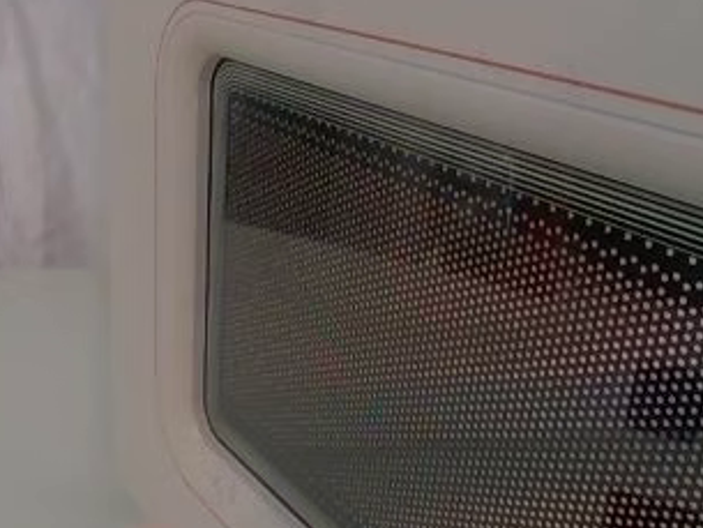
Give the 3D distance separating the point at 180,282 and the point at 176,240.
Around 1.4 centimetres

Say the depth of the point at 563,31.
Around 16.5 centimetres

Farther one, the point at 155,358 or the point at 561,33?
The point at 155,358

